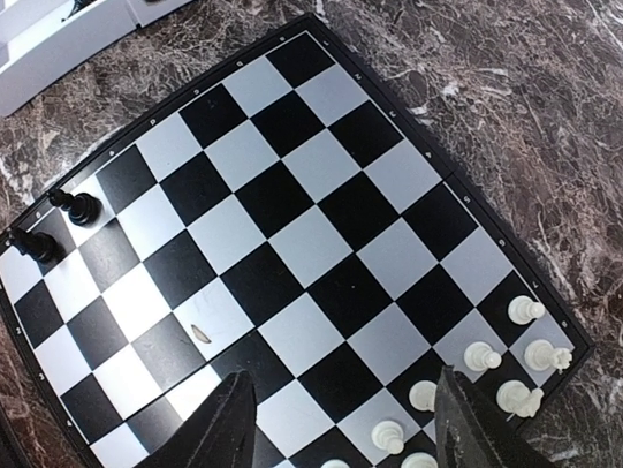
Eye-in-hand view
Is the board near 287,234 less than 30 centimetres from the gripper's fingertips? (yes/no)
yes
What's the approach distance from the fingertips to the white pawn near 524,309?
3.1 inches
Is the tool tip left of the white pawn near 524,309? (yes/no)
yes
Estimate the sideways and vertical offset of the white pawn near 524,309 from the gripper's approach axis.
3.7 inches right, then 1.9 inches down
